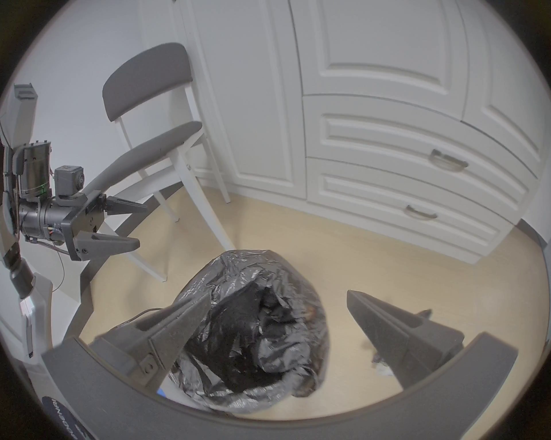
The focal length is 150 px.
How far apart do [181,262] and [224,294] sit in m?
0.495

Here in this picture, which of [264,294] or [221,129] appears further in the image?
[221,129]

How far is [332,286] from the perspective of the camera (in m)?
0.419

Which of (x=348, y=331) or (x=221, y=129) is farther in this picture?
(x=221, y=129)

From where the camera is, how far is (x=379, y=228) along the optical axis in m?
0.489

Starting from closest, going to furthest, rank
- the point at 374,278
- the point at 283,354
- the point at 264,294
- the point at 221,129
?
the point at 283,354 → the point at 264,294 → the point at 374,278 → the point at 221,129

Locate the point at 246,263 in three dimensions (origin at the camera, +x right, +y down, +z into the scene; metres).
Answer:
(-0.047, 0.070, 0.236)

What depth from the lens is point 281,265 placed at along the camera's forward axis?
22.6 cm

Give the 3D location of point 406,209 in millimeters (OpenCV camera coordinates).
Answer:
(412, -33, 376)

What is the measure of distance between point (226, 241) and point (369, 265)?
1.571 ft

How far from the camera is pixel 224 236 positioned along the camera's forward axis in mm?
441

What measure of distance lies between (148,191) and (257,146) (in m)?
0.389

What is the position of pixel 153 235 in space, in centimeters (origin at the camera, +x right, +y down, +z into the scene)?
(-71.2, 8.9, 71.3)

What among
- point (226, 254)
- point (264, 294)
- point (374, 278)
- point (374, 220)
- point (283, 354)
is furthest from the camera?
point (374, 220)

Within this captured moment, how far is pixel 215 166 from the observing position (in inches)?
25.23

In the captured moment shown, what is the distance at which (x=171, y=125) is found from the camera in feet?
2.133

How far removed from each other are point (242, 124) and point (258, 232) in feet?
1.388

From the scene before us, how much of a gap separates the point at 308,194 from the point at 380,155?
288mm

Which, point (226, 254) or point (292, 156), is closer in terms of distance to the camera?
point (226, 254)

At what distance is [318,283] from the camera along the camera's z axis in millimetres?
433

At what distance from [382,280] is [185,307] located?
0.531 metres

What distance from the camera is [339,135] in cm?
34.9

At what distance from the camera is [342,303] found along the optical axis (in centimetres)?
37.9
